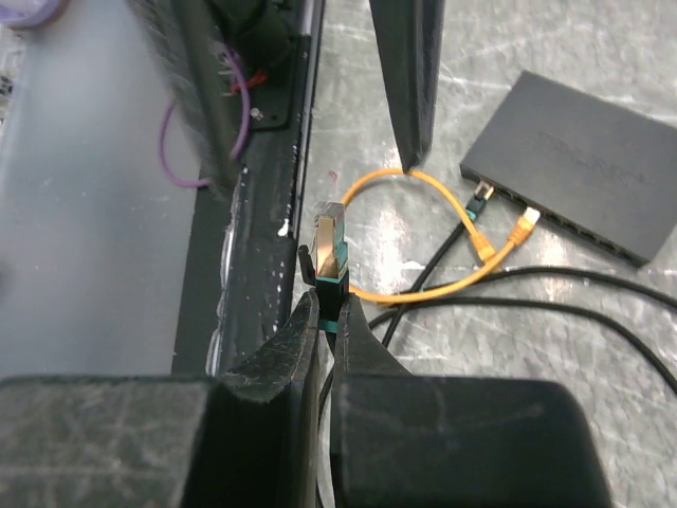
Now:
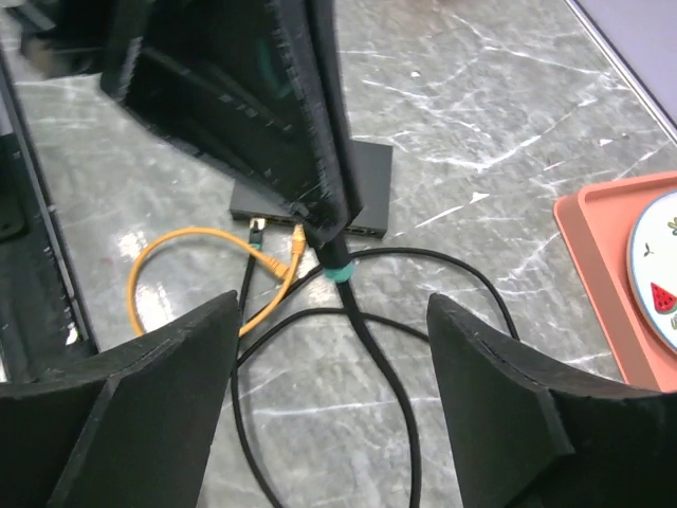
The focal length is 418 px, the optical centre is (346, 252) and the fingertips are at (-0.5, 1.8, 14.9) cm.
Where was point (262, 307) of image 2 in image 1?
[450, 282]
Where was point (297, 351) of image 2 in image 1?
[464, 345]
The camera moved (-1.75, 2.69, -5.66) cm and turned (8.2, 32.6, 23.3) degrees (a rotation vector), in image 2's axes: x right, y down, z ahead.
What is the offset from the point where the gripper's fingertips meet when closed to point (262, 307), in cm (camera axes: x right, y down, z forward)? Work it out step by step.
Same point in image 1: (450, 282)
Lens distortion: small
Without the rotation = (450, 282) rotated by (-8.2, -32.6, -23.3) degrees = (228, 349)
Disparity in y = 349 - 307 = 42 px
Pixels from centre = 349 - 252 = 97 px
Depth = (focal length * move down - pixels from centre * move ahead) / disparity = (418 * 2.69 - 97 * (-5.66)) / 42 = (1124.42 - (-549.02)) / 42 = 1673.44 / 42 = 39.8 cm
Right of the camera = (x - centre x) * depth / focal length = (262 - 346) * 39.8 / 418 = -8.0 cm
Down from the camera = (y - centre y) * depth / focal length = (307 - 252) * 39.8 / 418 = 5.2 cm
Offset = (right, down, depth) - fingertips = (-8.0, 5.2, 39.8) - (-0.5, 1.8, 14.9) = (-7.5, 3.4, 24.9) cm
Between the fingers? no
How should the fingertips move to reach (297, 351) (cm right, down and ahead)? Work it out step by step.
Same point in image 1: (464, 345)
Lens distortion: small
Without the rotation = (464, 345) rotated by (-8.2, -32.6, -23.3) degrees = (267, 401)
Disparity in y = 401 - 351 = 50 px
Pixels from centre = 401 - 252 = 149 px
Depth = (focal length * move down - pixels from centre * move ahead) / disparity = (418 * 2.69 - 149 * (-5.66)) / 50 = (1124.42 - (-843.34)) / 50 = 1967.76 / 50 = 39.4 cm
Right of the camera = (x - centre x) * depth / focal length = (297 - 346) * 39.4 / 418 = -4.6 cm
Down from the camera = (y - centre y) * depth / focal length = (351 - 252) * 39.4 / 418 = 9.3 cm
Offset = (right, down, depth) - fingertips = (-4.6, 9.3, 39.4) - (-0.5, 1.8, 14.9) = (-4.1, 7.5, 24.5) cm
Between the fingers? no
